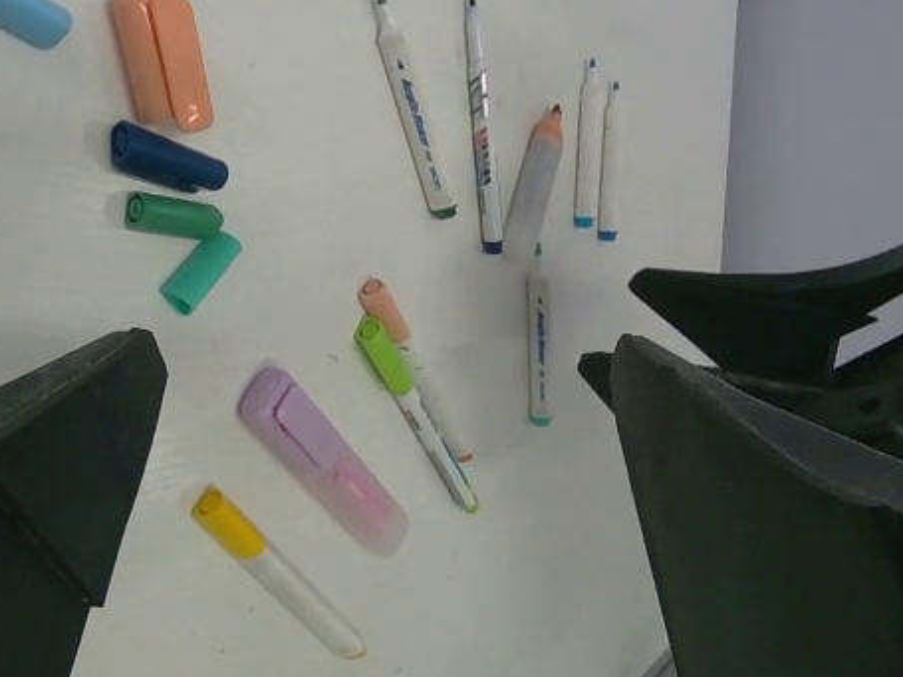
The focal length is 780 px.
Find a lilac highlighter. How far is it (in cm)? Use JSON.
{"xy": [276, 407], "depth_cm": 28.2}
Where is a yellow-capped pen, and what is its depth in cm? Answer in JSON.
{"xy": [215, 513], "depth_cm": 27.1}
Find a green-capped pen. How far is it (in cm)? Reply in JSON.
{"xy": [387, 362], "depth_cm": 34.3}
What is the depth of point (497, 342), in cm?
43.7
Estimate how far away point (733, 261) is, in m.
0.843
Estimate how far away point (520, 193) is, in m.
0.441
